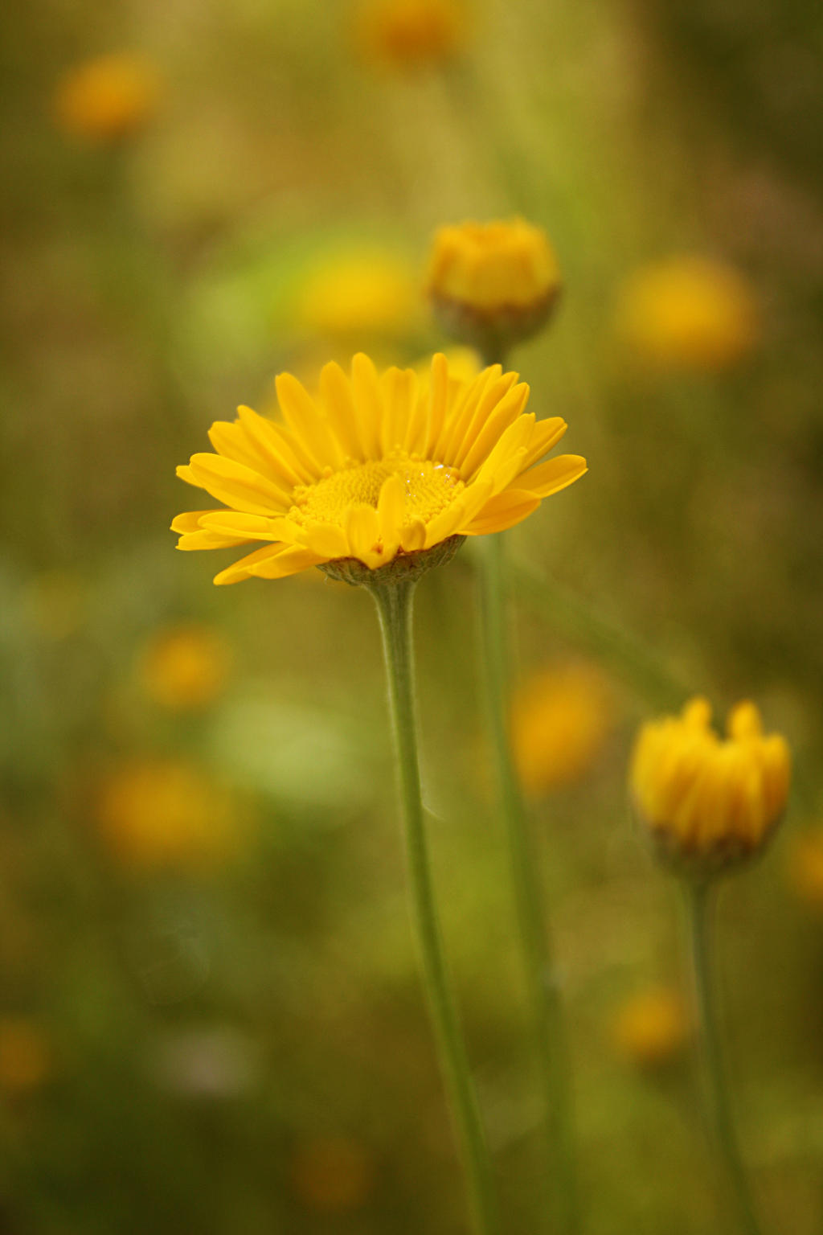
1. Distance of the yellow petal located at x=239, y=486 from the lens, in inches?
4.9
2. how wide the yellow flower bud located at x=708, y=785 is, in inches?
0.6
